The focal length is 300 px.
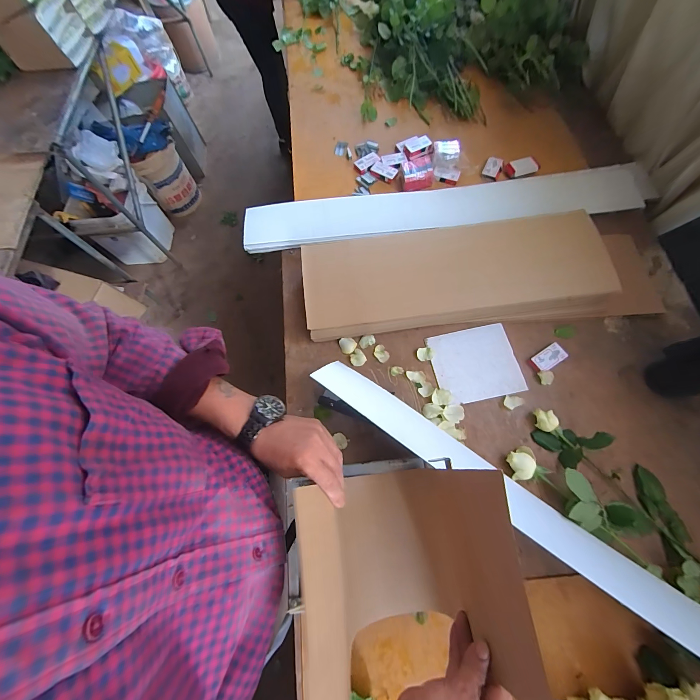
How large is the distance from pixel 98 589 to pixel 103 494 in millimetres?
47

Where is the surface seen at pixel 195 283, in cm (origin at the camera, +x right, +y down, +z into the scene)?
(-78.0, -33.6, 150.1)

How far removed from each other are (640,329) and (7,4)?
1862 millimetres

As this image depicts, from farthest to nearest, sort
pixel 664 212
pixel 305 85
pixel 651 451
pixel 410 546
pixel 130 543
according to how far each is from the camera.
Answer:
pixel 305 85 → pixel 664 212 → pixel 651 451 → pixel 410 546 → pixel 130 543

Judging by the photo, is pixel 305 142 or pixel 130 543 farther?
pixel 305 142

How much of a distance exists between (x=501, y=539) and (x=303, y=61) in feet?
4.53

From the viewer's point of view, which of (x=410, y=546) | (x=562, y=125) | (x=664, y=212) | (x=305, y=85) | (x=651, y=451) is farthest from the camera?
(x=305, y=85)

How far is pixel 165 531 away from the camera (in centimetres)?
21.0

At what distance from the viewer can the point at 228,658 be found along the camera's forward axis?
25.3 cm

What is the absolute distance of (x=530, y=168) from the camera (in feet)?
2.57

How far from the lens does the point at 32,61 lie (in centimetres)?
95.7

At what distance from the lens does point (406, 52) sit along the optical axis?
0.92 metres

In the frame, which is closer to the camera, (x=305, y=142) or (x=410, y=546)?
(x=410, y=546)

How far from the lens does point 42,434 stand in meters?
0.17

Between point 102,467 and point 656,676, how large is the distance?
772mm

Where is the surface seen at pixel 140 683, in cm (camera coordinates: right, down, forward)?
(-12.3, 19.6, 17.4)

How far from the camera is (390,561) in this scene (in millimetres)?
481

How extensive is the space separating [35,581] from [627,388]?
2.750 ft

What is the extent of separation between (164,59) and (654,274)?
92.28 inches

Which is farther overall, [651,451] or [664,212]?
[664,212]

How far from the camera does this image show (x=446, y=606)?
443 mm

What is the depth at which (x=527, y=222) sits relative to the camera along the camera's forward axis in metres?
0.65

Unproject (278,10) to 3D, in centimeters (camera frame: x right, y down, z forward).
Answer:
(-32.2, -152.2, 133.5)
